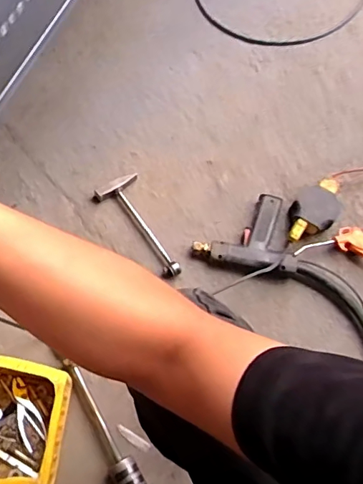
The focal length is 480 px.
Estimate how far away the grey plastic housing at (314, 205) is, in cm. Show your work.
Opposite edges: (335, 179), (290, 241)
Physical size ≈ 15.5 cm
Size in pixels = √((335 - 290)² + (241 - 179)²) = 77 px
Distance from the camera = focal length · physical size / size in pixels = 480 · 15.5 / 77 = 96.6 cm
